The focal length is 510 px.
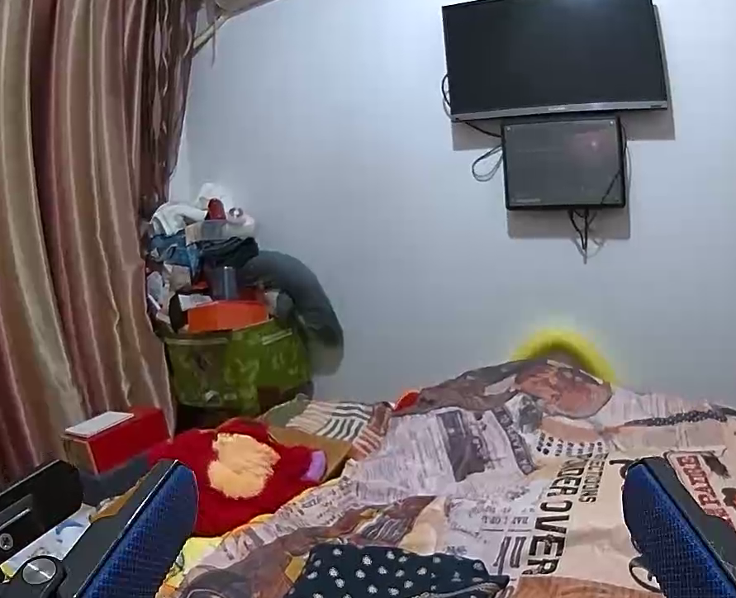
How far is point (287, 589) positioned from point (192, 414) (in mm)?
1609

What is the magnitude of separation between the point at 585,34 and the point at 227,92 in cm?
157.1

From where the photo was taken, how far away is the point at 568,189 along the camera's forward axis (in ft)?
4.893

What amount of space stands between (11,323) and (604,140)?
206.1cm

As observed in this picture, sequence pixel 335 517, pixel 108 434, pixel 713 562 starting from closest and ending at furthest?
pixel 713 562, pixel 335 517, pixel 108 434

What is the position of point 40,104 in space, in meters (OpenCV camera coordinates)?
(-1.306, -0.765, 1.590)

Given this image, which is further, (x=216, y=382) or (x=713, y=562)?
(x=216, y=382)

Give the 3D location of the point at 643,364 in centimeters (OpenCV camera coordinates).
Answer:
(93.1, 22.1, 153.6)

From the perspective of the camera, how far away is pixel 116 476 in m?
1.096

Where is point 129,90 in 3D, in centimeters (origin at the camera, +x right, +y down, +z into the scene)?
(-108.2, -93.0, 195.9)

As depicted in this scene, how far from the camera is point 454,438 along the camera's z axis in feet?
2.859

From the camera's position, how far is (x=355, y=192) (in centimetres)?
194.1

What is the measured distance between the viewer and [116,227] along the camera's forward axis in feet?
6.087

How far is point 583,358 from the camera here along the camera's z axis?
1635 millimetres

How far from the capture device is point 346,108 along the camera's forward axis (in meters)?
1.897

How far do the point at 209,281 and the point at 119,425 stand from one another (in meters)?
0.790

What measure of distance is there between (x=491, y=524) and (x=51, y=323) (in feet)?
5.499

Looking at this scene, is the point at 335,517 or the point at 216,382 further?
the point at 216,382

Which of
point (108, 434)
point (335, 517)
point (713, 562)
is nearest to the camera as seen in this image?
point (713, 562)

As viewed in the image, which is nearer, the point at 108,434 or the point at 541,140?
the point at 108,434

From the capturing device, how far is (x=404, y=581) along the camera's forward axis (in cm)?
46.1

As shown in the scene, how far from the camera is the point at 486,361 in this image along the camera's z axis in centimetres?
181.0

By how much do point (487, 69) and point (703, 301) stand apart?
106.0 cm
